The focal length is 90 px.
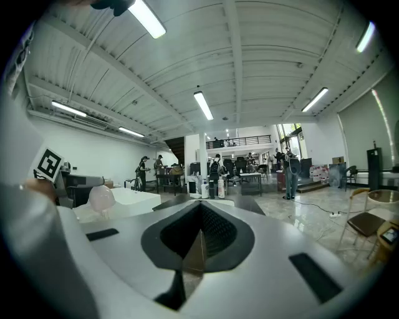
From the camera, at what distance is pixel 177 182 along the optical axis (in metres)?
4.322

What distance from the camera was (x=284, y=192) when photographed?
2.675 m

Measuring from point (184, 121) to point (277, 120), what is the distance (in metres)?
3.853

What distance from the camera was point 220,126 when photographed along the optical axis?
12.949 feet

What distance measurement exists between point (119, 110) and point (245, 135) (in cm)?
653.2

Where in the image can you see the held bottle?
[101, 198]

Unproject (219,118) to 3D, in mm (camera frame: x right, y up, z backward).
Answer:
(773, 1497, -3590)

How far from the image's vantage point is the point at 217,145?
593.0 centimetres

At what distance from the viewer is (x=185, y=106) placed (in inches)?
106.52

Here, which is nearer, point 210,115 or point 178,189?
point 210,115

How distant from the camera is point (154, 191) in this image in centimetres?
415.1

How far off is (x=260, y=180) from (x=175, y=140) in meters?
4.471

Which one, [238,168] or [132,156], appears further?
[132,156]

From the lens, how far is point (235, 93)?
217.7cm

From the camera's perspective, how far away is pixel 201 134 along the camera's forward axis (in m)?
4.135

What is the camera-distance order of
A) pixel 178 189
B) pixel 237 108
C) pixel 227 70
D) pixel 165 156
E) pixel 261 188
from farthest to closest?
pixel 165 156
pixel 178 189
pixel 261 188
pixel 237 108
pixel 227 70

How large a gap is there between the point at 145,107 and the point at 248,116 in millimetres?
3725

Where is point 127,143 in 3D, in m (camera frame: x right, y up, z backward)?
(-4.070, 0.698, -4.497)
